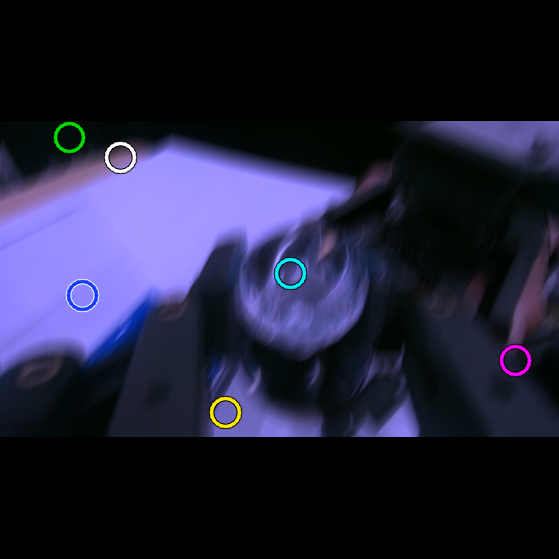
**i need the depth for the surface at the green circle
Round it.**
179 cm.

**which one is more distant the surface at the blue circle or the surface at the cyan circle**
The surface at the blue circle is further.

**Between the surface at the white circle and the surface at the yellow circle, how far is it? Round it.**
Straight line: 50 cm.

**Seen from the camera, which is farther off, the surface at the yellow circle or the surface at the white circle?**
The surface at the white circle lies farther out.

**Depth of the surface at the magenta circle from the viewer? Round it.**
Roughly 7 cm.

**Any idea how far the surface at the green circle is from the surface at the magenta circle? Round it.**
Approximately 240 cm.

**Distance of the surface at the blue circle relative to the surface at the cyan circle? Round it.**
Roughly 23 cm.

